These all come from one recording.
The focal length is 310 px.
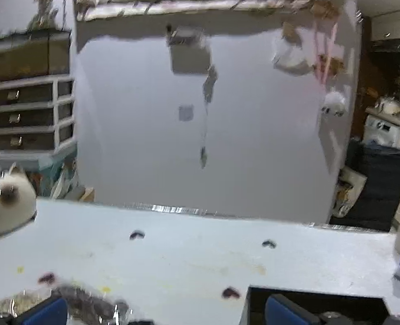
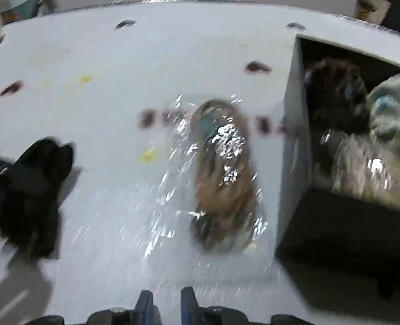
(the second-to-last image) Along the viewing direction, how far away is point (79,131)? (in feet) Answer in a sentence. Looking through the camera, point (79,131) is about 4.2 feet away.
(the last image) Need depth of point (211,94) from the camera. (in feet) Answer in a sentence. Measured from the camera, point (211,94) is 1.0 feet away.
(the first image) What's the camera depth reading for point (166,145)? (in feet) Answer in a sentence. The distance from the camera to point (166,145) is 4.2 feet.
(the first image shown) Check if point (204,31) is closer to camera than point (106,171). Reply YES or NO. YES
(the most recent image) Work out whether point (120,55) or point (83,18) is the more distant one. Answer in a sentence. Between point (120,55) and point (83,18), the one lying at greater depth is point (83,18).
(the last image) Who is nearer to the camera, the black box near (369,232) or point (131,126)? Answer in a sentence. For the black box near (369,232) versus point (131,126), closer to the camera is the black box near (369,232).
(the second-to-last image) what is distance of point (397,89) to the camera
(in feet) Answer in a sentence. The z-distance from the camera to point (397,89) is 9.4 feet.
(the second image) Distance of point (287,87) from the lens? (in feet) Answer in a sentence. The distance between the lens and point (287,87) is 0.9 feet.
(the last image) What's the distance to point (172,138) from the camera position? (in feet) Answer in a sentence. Point (172,138) is at a depth of 0.8 feet.
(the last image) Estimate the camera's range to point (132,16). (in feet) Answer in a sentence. Relative to the camera, point (132,16) sits at a depth of 1.5 feet.
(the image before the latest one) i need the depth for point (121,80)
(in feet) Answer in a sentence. The depth at point (121,80) is 3.9 feet.
